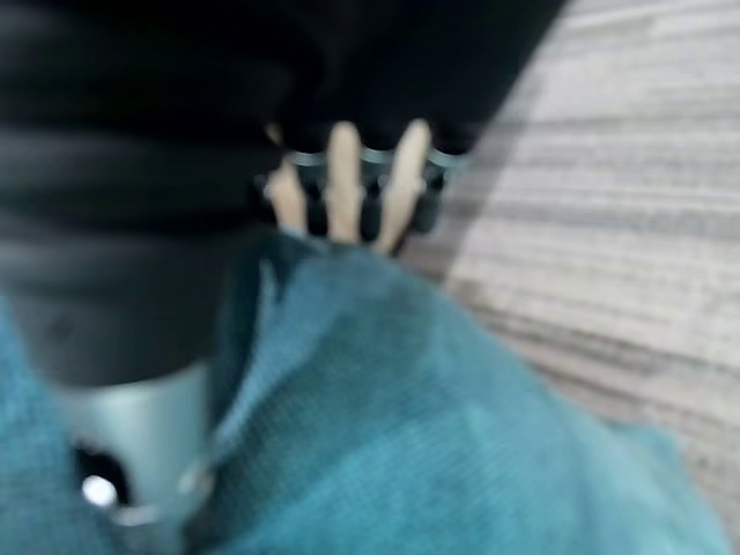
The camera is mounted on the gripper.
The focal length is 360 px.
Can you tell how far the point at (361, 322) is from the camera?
The depth is 9.3 cm.
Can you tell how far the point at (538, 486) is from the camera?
The depth is 8.1 cm.
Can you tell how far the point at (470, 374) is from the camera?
The depth is 9.0 cm.
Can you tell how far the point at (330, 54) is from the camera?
The depth is 6.1 cm.
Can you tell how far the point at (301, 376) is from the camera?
The depth is 8.2 cm.
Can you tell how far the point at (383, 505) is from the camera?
The depth is 7.2 cm.
